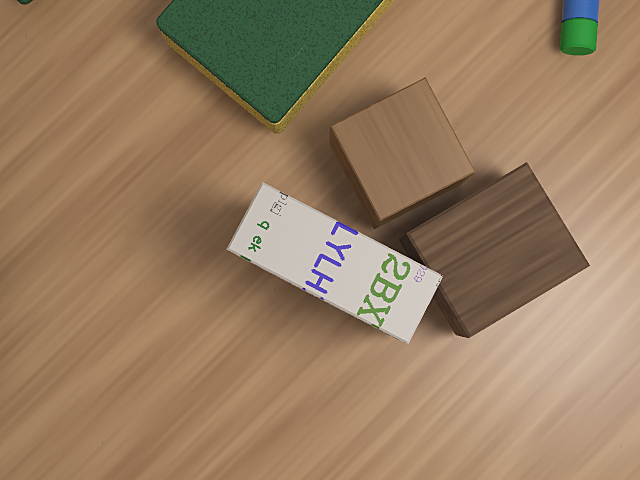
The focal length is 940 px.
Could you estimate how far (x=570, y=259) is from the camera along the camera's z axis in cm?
38.7

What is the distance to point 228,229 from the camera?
0.430 m

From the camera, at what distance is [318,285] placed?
0.342 metres

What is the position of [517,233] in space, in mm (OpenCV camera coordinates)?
(81, -3, 388)

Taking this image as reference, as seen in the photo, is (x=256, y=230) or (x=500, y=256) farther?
(x=500, y=256)

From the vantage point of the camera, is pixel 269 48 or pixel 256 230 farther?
pixel 269 48

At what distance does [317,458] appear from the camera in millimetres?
423

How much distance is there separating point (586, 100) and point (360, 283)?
0.162m

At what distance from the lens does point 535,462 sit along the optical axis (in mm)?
422

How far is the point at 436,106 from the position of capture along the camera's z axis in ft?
1.274

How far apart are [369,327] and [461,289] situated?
0.187 feet

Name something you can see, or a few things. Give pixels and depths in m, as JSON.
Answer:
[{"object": "block", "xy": [495, 251], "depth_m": 0.387}]

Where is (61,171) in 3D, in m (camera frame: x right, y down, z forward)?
(-0.118, -0.031, 0.432)

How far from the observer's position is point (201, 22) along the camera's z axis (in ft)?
1.325

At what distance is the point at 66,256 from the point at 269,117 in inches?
4.51

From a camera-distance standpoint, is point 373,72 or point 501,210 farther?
point 373,72

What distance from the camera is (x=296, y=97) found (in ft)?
1.319

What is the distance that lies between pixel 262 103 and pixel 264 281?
0.267 feet
